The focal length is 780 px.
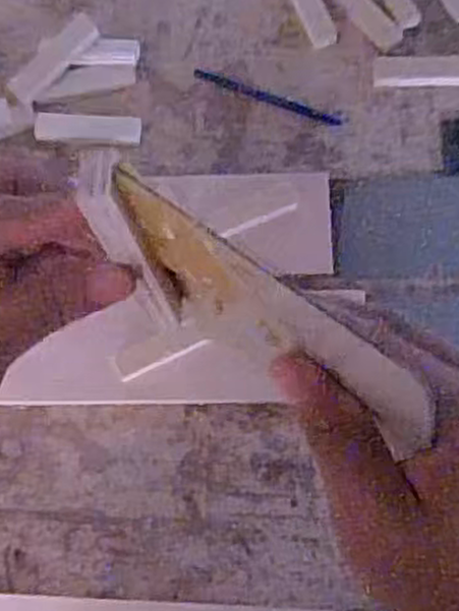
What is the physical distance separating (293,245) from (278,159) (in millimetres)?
81

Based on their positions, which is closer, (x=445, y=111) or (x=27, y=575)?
(x=27, y=575)

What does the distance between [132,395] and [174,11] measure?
1.155 ft

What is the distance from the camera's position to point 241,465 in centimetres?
59.2

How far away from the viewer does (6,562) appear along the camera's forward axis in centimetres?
57.6

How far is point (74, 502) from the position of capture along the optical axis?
58.6 centimetres

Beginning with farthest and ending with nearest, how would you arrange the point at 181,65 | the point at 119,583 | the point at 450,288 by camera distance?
the point at 181,65 → the point at 450,288 → the point at 119,583

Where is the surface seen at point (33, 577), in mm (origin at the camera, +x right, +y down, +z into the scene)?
(-147, 204, 572)

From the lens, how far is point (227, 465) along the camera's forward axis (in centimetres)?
59.3

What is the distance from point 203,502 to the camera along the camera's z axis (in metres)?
0.58

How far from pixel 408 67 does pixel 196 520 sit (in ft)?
1.39

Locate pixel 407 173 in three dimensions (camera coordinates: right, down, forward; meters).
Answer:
(0.150, -0.110, 0.670)

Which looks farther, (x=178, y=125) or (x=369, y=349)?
(x=178, y=125)

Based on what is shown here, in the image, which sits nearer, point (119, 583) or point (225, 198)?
point (119, 583)

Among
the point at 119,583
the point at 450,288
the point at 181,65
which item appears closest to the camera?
the point at 119,583

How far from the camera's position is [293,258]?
2.106 ft

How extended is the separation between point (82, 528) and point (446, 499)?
0.28 m

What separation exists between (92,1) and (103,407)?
0.37m

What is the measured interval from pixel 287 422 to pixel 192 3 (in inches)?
15.25

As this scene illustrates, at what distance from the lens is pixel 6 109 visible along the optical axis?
0.67m

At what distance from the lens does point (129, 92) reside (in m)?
0.69

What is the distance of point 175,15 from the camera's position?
0.72 m

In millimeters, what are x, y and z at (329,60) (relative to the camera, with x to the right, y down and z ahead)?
(87, -212, 700)
